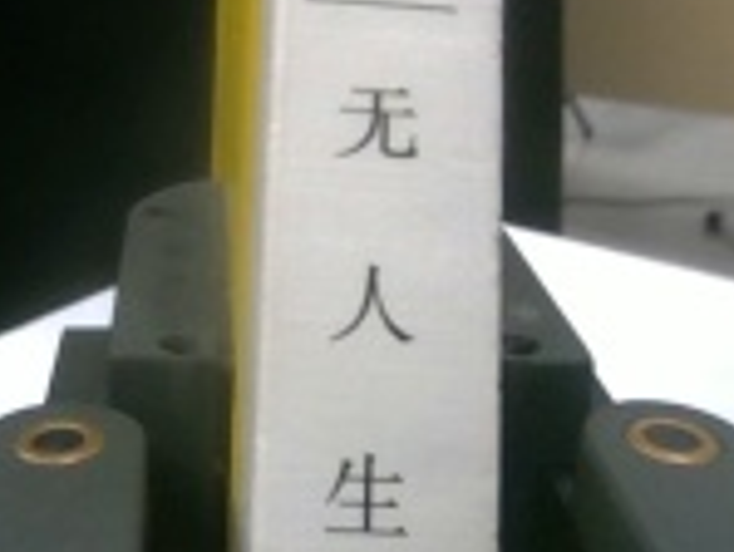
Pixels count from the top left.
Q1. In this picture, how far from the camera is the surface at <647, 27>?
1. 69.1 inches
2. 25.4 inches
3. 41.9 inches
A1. 1.

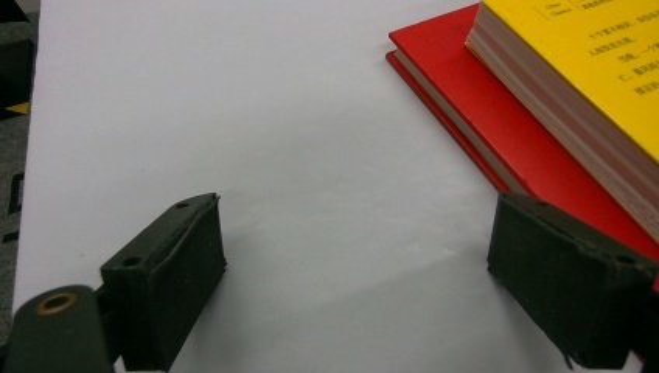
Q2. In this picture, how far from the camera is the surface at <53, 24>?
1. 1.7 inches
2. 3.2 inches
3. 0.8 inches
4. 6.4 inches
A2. 4.

